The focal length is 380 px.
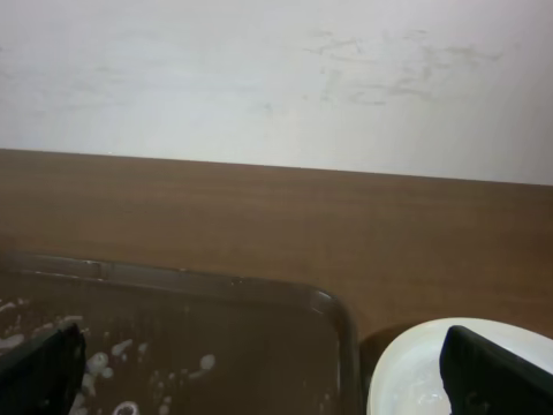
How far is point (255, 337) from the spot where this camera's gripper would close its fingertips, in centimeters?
23.1

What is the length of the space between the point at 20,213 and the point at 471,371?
1.811 feet

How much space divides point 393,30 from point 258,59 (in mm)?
196

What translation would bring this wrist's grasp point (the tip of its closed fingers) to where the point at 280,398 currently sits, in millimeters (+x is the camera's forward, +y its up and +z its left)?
(171, -101, -7)

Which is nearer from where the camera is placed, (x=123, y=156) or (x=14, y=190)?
(x=14, y=190)

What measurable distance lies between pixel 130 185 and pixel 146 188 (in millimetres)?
29

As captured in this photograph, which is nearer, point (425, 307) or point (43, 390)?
point (43, 390)

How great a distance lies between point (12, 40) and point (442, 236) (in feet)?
2.321

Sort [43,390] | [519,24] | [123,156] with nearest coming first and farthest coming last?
[43,390], [519,24], [123,156]

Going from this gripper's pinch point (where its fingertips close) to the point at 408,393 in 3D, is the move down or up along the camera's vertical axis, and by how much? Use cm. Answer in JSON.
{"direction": "down", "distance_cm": 9.7}

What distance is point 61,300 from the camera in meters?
0.341

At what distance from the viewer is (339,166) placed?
632 mm

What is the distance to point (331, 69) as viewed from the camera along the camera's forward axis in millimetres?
562

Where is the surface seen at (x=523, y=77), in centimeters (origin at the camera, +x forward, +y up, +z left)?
(53.7, 18.3, -34.8)

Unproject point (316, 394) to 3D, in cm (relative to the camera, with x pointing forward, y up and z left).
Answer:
(27.0, -13.5, -2.8)

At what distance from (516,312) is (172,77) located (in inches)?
21.46

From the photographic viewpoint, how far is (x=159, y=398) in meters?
0.261

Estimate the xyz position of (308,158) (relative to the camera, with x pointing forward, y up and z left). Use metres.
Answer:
(0.631, 0.082, -0.052)

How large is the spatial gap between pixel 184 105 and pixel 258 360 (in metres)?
0.446

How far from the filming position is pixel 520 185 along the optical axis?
60.1 centimetres

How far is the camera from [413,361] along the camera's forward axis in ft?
0.926

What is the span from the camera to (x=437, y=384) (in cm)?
27.8

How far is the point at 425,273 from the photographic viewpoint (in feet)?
1.313

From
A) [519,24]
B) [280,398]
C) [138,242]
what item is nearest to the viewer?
[280,398]

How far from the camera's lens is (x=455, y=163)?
607mm

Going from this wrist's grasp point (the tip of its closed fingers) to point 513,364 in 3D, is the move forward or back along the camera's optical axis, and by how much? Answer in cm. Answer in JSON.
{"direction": "back", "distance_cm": 2.2}

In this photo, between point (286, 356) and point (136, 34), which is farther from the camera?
point (136, 34)
